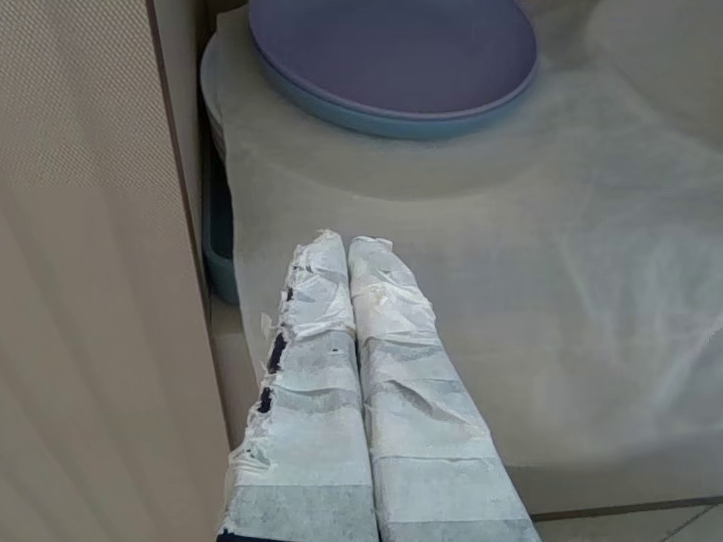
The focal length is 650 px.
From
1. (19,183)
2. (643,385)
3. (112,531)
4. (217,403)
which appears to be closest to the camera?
(19,183)

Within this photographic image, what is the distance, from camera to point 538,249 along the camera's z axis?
1.215 ft

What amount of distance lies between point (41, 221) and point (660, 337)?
360 millimetres

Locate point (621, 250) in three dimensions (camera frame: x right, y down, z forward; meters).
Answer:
(0.145, -0.011, 0.381)

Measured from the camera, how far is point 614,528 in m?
0.745

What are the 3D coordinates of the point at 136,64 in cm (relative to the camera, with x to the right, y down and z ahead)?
(-7.5, -6.9, 20.9)

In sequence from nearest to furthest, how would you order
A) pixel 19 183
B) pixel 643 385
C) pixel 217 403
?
pixel 19 183 → pixel 217 403 → pixel 643 385

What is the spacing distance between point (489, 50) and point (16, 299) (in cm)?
34.4

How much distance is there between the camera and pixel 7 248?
0.264 meters

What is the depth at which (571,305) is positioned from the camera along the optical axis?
1.273ft

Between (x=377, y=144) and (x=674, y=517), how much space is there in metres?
0.621

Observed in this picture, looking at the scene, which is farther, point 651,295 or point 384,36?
point 384,36

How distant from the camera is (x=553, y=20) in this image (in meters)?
0.530

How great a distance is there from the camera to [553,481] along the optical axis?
643mm

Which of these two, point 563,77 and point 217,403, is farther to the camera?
point 563,77

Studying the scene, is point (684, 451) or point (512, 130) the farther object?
point (684, 451)

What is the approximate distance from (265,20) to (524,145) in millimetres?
182

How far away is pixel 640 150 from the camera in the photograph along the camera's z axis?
41.7 cm

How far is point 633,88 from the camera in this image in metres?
0.455

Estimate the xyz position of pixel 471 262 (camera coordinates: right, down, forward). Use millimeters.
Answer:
(59, -4, 364)

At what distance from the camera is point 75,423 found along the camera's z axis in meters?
0.385

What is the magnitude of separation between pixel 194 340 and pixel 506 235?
0.591 feet
